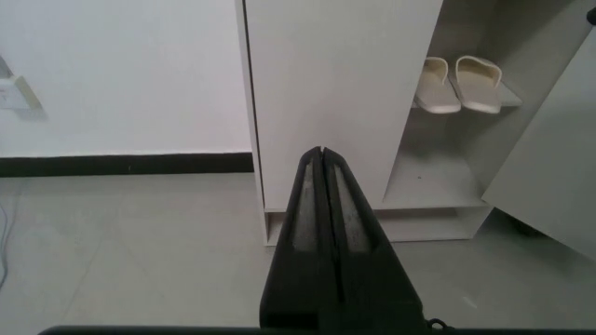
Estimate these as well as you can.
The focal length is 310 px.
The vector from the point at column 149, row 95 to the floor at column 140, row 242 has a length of 40.7 centimetres.
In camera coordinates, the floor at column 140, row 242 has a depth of 84.0 centimetres.
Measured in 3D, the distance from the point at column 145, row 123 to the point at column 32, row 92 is 28.6 centimetres.
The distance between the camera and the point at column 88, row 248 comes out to 82.5 centimetres.
